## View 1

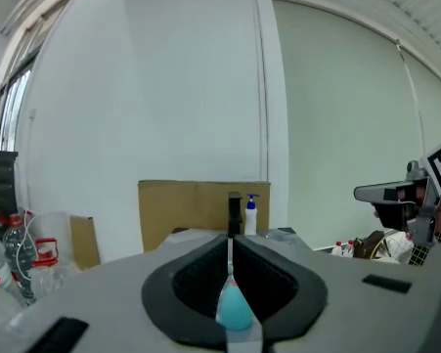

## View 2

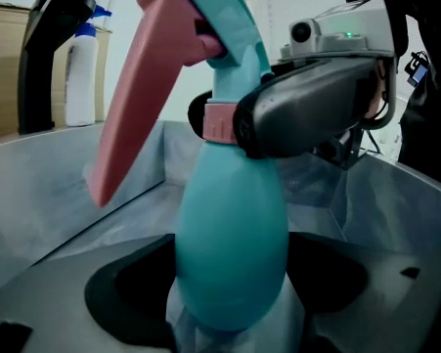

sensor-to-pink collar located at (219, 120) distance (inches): 2
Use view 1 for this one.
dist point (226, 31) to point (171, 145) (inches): 28
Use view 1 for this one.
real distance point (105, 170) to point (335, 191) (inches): 52
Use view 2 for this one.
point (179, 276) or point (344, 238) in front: point (179, 276)
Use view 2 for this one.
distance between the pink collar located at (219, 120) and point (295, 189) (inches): 10
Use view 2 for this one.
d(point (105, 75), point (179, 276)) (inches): 15
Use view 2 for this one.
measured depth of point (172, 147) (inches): 11
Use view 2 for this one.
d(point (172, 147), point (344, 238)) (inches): 13
